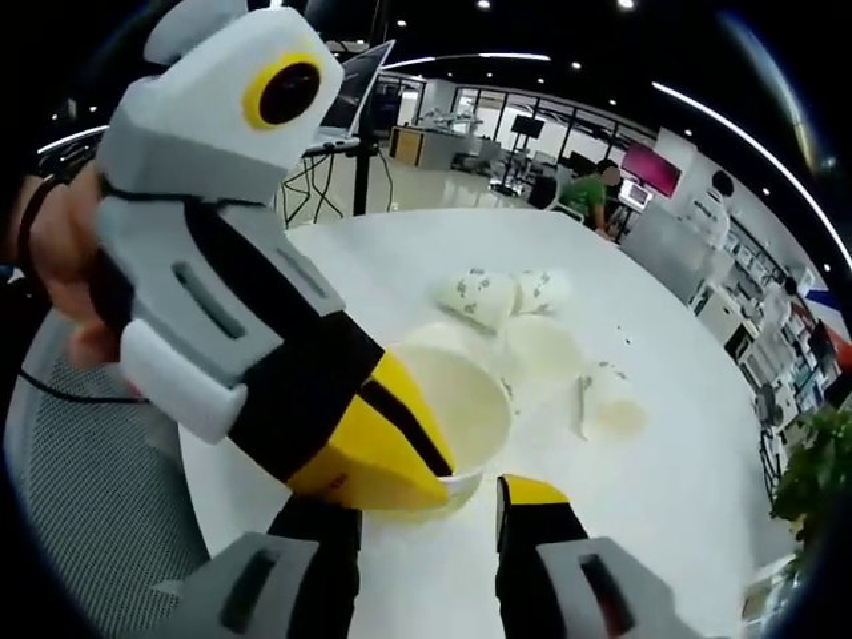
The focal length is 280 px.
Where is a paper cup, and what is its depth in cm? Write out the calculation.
Position in the image: (477, 293)
Opposite edges: (450, 278), (512, 310)
Size in pixels = sqrt((512 - 450)^2 + (310 - 278)^2) = 70 px
True size: about 8.2 cm
Distance = focal length * true size / size in pixels = 280 * 8.2 / 70 = 32.8 cm
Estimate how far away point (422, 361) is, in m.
0.156
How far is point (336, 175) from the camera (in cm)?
307.4
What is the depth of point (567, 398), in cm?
28.4
